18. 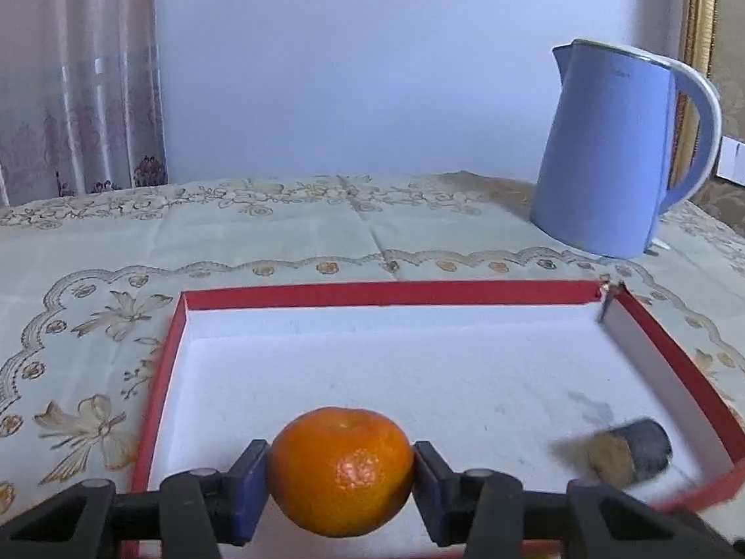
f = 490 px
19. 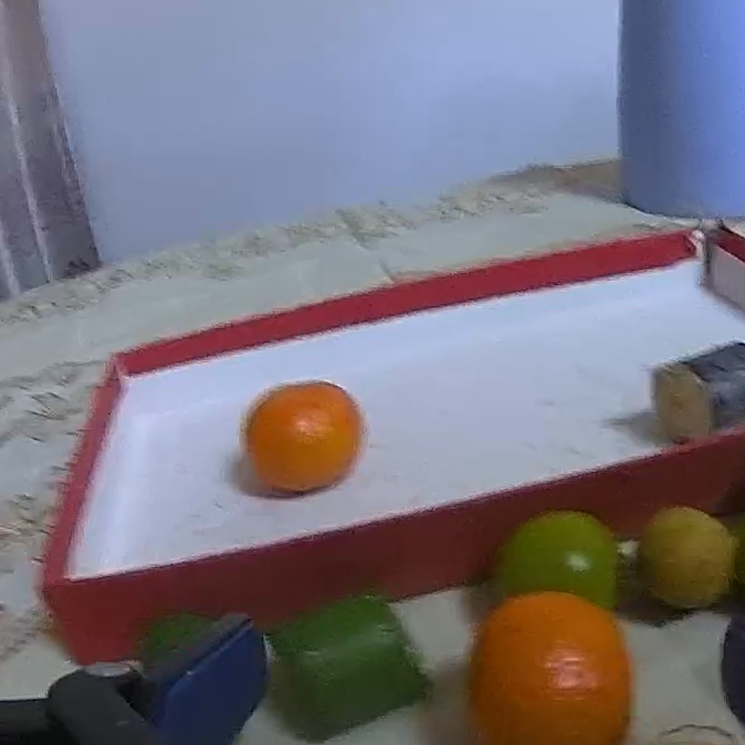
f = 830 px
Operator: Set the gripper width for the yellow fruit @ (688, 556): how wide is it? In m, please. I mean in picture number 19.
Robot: 0.027
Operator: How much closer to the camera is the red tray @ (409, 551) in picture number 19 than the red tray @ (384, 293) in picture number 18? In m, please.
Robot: 0.087
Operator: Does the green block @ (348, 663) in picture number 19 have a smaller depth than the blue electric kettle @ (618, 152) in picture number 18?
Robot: yes
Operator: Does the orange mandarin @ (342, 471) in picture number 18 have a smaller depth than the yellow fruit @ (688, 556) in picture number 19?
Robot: yes
